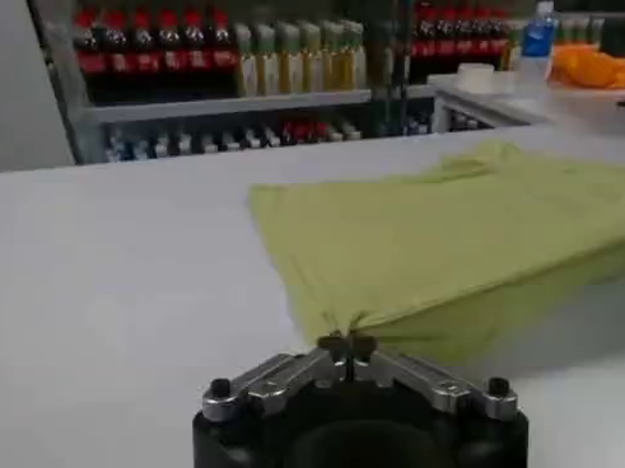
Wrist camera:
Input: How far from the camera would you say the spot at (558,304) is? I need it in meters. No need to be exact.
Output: 0.33 m
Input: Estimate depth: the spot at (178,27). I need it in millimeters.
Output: 1227 mm
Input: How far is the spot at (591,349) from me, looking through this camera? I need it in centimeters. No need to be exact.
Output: 29 cm
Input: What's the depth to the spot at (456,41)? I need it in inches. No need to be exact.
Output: 57 in
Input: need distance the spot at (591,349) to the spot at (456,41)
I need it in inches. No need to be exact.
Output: 55 in
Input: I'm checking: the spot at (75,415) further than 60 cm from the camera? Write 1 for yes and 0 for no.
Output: 0
